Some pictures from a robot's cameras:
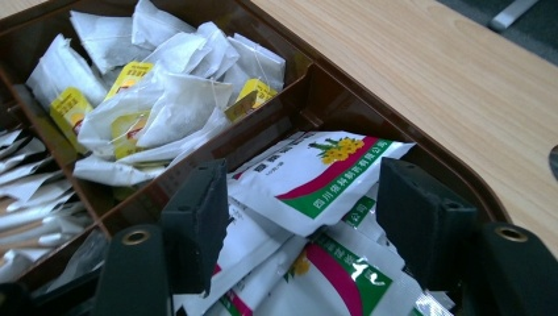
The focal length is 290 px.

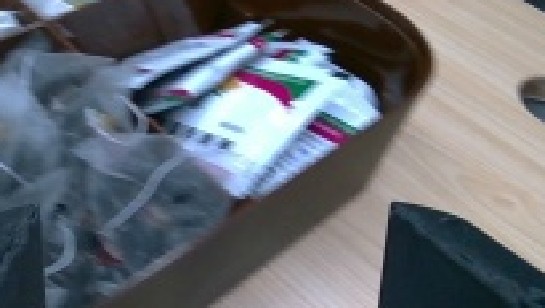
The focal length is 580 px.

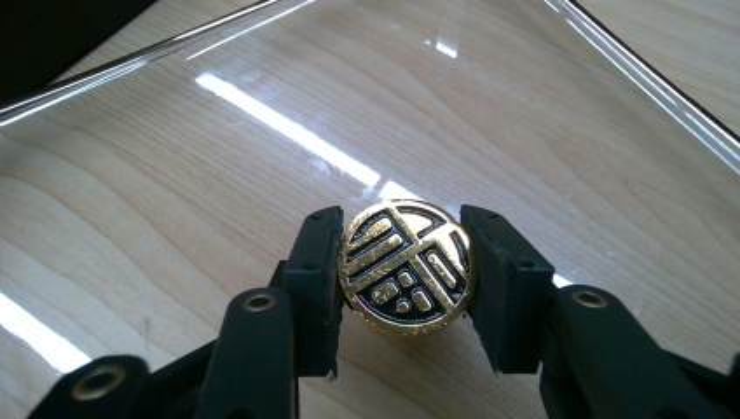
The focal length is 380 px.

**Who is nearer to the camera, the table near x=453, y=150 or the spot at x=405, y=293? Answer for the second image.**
The spot at x=405, y=293

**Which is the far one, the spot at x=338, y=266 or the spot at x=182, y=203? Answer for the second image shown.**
The spot at x=338, y=266

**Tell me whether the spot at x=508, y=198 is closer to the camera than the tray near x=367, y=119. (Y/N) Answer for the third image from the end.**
N

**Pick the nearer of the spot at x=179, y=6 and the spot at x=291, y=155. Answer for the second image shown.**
The spot at x=291, y=155

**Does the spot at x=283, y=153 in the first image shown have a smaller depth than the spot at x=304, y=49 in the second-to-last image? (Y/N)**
Y

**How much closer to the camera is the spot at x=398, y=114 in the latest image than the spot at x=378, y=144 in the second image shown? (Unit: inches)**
3.7 inches

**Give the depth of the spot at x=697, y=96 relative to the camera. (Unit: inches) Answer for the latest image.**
About 6.1 inches

